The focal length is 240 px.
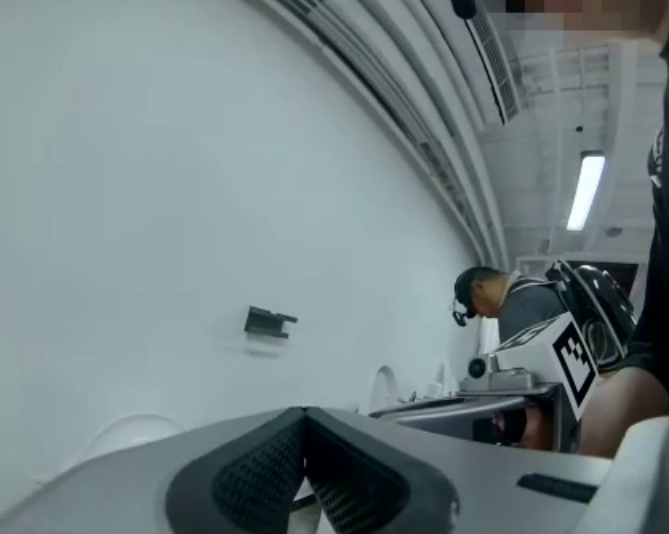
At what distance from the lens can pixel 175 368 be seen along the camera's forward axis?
1.293 ft

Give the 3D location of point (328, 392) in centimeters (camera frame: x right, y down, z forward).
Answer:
(-1.1, 40.0, 70.9)

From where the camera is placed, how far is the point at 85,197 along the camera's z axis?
28.4 centimetres

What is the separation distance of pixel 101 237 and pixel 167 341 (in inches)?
9.12

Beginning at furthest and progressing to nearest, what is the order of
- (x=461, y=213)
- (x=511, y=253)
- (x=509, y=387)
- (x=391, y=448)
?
(x=511, y=253) → (x=461, y=213) → (x=509, y=387) → (x=391, y=448)

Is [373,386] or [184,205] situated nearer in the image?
[184,205]

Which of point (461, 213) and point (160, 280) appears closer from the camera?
point (160, 280)

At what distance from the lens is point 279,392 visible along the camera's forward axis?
57.3cm

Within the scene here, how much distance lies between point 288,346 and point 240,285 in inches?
8.46

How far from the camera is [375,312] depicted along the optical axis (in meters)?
0.95

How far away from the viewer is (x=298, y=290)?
25.58 inches

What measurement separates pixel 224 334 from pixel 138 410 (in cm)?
23.9

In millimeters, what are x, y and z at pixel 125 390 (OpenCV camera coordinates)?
(-386, 228, 315)

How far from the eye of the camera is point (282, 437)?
77 millimetres

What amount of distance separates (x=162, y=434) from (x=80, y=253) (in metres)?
0.40

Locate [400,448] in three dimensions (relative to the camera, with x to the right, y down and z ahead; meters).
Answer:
(0.024, 0.059, 0.067)

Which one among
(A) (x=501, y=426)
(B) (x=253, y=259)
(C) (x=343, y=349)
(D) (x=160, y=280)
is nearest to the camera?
(A) (x=501, y=426)

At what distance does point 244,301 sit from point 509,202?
2.81m

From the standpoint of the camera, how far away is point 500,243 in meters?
2.86

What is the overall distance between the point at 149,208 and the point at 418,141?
1.93 m

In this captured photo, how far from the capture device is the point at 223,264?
48.6 centimetres

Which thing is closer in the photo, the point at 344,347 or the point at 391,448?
the point at 391,448

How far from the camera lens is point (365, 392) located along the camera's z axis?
2.836 ft
